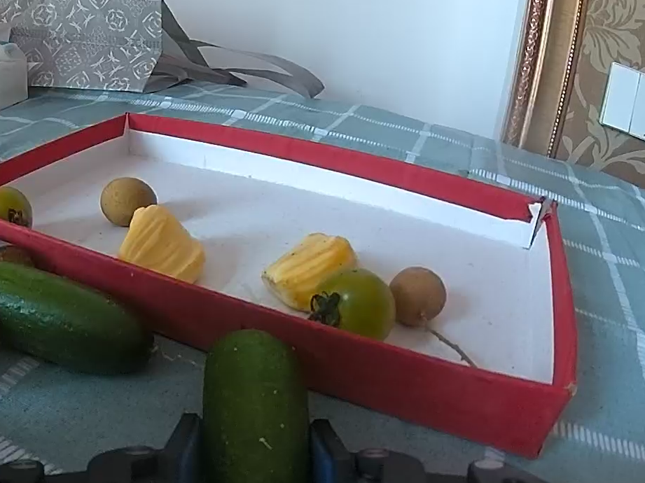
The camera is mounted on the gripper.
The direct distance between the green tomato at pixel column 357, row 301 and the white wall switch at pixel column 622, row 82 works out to 62.2 centimetres.
